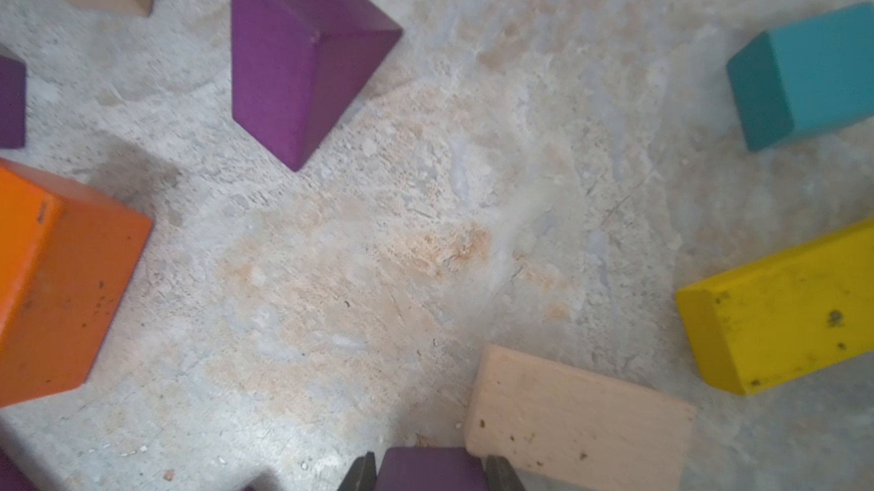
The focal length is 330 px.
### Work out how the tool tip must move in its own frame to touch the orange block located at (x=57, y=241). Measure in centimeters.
left 10, up 6, forward 2

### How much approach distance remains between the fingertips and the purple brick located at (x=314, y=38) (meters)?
0.04

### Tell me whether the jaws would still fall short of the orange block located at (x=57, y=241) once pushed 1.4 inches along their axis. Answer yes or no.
No.

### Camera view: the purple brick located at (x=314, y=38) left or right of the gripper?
left

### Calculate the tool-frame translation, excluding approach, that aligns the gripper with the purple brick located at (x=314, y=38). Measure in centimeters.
left 3, up 10

